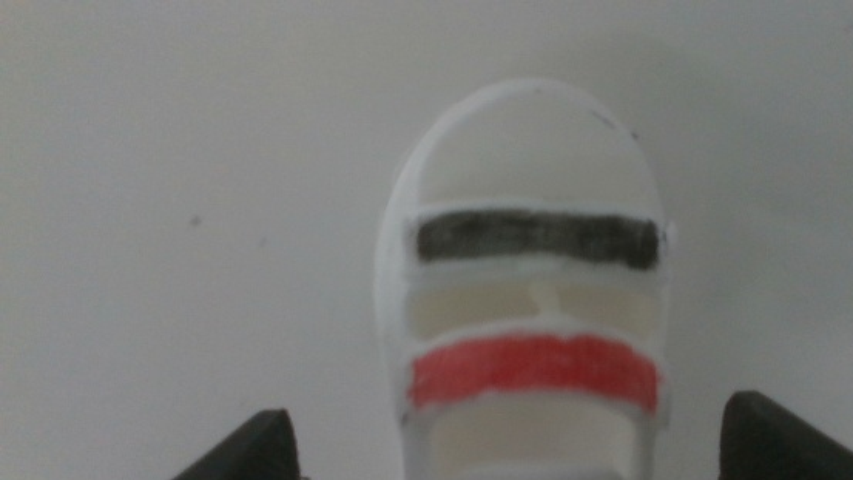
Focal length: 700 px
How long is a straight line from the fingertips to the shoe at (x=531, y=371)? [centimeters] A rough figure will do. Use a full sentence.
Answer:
The distance separating the shoe at (x=531, y=371) from the fingertips is 2 centimeters.
